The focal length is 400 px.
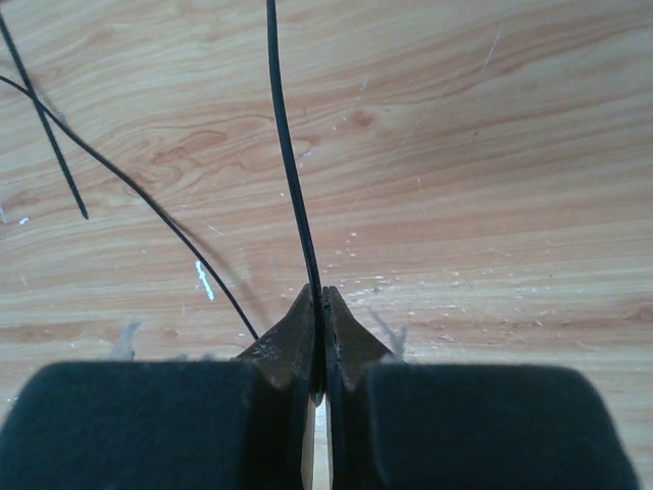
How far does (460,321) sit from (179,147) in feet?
0.620

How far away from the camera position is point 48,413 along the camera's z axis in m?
0.031

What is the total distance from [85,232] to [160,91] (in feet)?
0.372

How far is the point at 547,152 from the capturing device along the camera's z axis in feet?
0.590

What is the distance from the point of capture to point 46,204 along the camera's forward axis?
0.919 ft

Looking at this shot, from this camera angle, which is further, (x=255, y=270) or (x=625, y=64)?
(x=255, y=270)

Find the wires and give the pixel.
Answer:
[287,153]

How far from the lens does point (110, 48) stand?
242mm

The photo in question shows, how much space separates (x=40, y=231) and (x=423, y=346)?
0.913 ft

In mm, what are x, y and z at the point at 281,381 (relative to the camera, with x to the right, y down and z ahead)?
(-4, 14, 40)

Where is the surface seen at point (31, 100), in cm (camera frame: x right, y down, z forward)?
(-20.0, -9.7, 26.9)

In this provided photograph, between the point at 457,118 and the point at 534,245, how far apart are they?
0.070 m

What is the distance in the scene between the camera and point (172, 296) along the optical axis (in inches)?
10.18

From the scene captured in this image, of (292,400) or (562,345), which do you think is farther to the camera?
(562,345)

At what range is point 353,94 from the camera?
20.2 centimetres

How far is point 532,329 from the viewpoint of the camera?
19.4 cm

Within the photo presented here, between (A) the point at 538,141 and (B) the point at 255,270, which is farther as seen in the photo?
(B) the point at 255,270

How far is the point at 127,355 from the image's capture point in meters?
0.279
